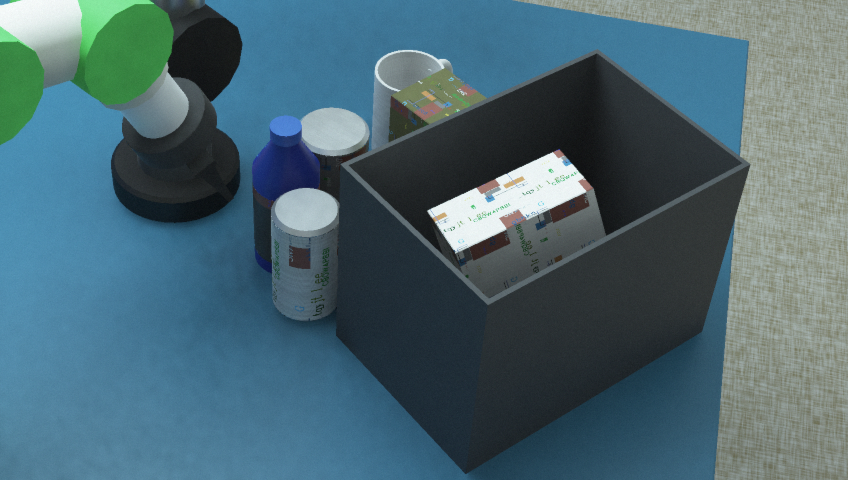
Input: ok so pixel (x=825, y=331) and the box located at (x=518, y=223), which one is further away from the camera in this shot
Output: Pixel (x=825, y=331).
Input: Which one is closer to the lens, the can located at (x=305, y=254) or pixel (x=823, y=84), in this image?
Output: The can located at (x=305, y=254).
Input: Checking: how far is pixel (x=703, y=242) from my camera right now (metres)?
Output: 1.3m.
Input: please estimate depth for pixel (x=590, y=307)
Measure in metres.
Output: 1.2m.
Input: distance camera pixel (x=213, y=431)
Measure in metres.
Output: 1.3m.
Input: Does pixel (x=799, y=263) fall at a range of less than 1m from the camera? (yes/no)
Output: No.
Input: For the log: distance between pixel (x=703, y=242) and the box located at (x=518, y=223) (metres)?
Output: 0.2m.
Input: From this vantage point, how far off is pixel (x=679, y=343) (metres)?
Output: 1.4m.
